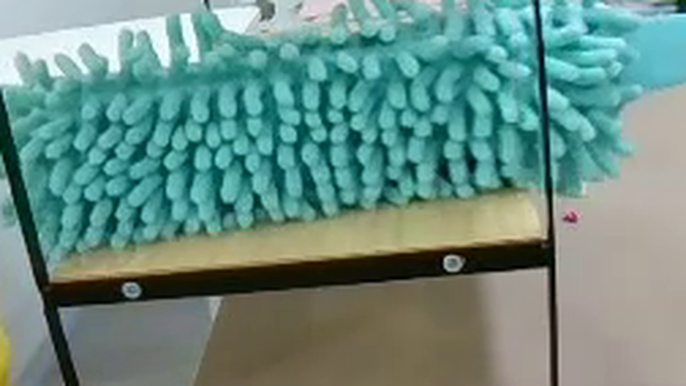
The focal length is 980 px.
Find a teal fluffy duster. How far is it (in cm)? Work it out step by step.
Location: (398, 101)
Edge pixels: (17, 142), (627, 66)
Span in the image = √((627 − 17)² + (142 − 66)²) = 615 px
Physical span ≈ 24.5 cm
Distance from the camera = focal length × physical span / span in the image = 980 × 24.5 / 615 = 39.0 cm
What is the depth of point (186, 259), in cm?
39.8
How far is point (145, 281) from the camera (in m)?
0.402
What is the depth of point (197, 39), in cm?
38.0
